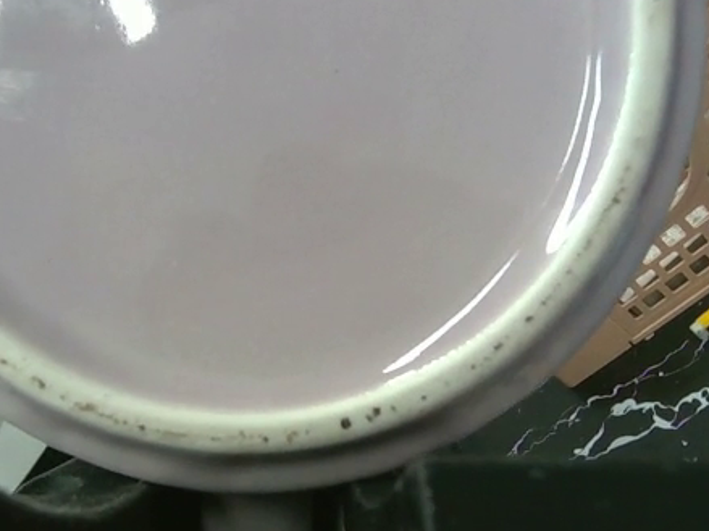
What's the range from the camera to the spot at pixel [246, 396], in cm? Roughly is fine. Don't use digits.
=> seven centimetres
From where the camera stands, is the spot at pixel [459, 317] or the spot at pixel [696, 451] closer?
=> the spot at pixel [459, 317]
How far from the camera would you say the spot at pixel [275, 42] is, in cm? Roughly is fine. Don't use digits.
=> eight centimetres
